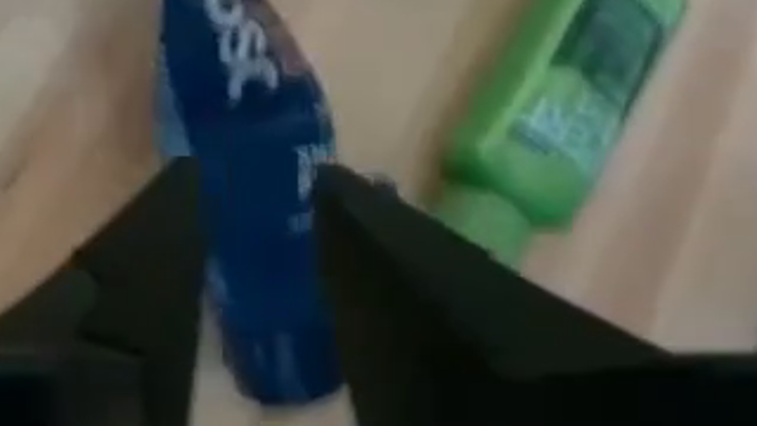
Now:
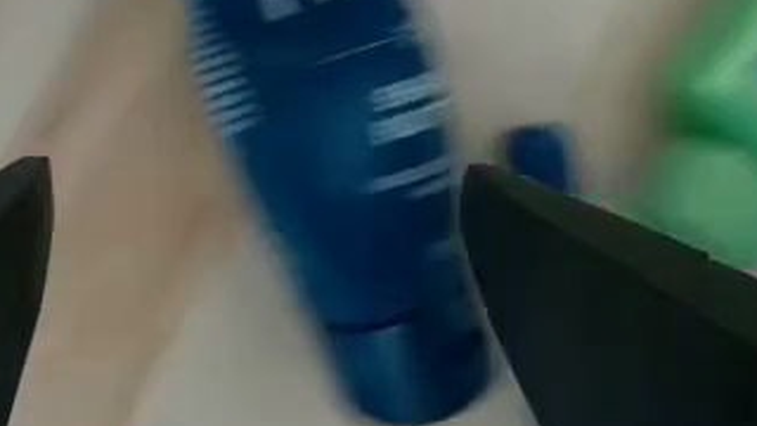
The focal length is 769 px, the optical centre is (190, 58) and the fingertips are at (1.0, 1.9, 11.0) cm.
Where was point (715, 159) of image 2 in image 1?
[480, 199]
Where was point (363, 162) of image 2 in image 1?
[284, 205]
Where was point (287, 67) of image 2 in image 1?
[237, 134]
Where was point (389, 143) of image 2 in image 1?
[299, 191]
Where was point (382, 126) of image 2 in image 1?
[296, 178]
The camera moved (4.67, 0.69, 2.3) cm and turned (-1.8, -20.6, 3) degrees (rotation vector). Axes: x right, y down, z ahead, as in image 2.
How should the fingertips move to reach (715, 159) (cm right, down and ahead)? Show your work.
In image 1: (480, 199)
Lens distortion: small
Without the rotation = (480, 199) rotated by (1.8, 20.6, -3) degrees = (870, 178)
Parallax in x = 870 - 715 = 155 px
Pixels from centre = 870 - 190 = 680 px
Depth = (focal length * move right - pixels from centre * move ahead) / parallax = (769 * 4.67 - 680 * 2.3) / 155 = (3591.23 - 1564) / 155 = 2027.23 / 155 = 13.1 cm
Right of the camera ≈ 9.1 cm
Down from the camera ≈ 1.7 cm
From the fingertips = (right, down, depth) - fingertips = (9.1, 1.7, 13.1) - (1.0, 1.9, 11.0) = (8.1, -0.2, 2.1) cm
Is that point where the fingertips would close? no
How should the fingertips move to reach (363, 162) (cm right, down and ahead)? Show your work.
In image 1: (284, 205)
Lens distortion: small
Without the rotation = (284, 205) rotated by (1.8, 20.6, -3) degrees = (598, 183)
Parallax in x = 598 - 363 = 235 px
Pixels from centre = 598 - 190 = 408 px
Depth = (focal length * move right - pixels from centre * move ahead) / parallax = (769 * 4.67 - 408 * 2.3) / 235 = (3591.23 - 938.4) / 235 = 2652.83 / 235 = 11.3 cm
Right of the camera = (x - centre x) * depth / focal length = (363 - 190) * 11.3 / 769 = 2.5 cm
Down from the camera = (y - centre y) * depth / focal length = (162 - 58) * 11.3 / 769 = 1.5 cm
From the fingertips = (right, down, depth) - fingertips = (2.5, 1.5, 11.3) - (1.0, 1.9, 11.0) = (1.5, -0.4, 0.3) cm
Is that point where the fingertips would close? yes
